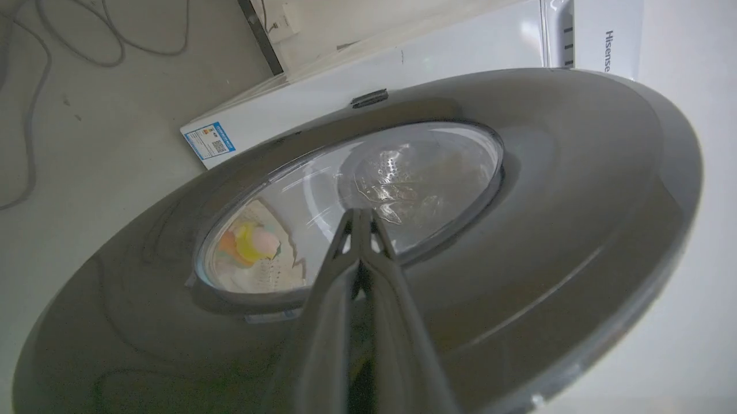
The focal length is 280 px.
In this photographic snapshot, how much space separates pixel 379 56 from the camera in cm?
49.6

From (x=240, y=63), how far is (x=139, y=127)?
38.3 centimetres

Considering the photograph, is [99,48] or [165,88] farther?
[165,88]

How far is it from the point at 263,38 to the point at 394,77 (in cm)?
64.6

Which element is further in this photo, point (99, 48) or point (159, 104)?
point (159, 104)

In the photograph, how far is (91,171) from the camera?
474 millimetres

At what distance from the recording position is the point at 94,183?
1.561 ft

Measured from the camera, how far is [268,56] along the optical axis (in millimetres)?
932

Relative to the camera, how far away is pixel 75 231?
1.449 feet

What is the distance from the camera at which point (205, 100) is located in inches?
27.52

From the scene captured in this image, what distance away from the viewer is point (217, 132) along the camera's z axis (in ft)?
2.044

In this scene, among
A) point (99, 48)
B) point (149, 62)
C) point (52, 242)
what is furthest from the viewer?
point (149, 62)

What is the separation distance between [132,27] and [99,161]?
0.985 feet

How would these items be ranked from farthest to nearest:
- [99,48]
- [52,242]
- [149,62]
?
1. [149,62]
2. [99,48]
3. [52,242]

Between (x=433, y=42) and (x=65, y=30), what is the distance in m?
0.639

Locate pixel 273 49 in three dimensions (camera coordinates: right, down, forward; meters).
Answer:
(-0.306, -0.506, 0.923)

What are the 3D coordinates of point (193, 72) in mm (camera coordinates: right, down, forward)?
(-423, -315, 675)

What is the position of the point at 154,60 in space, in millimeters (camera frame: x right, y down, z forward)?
(-461, -307, 593)

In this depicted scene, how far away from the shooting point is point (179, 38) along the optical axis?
0.652m

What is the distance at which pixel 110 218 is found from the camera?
49.1 centimetres

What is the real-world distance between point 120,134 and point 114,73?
0.122 m

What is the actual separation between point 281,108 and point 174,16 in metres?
0.395
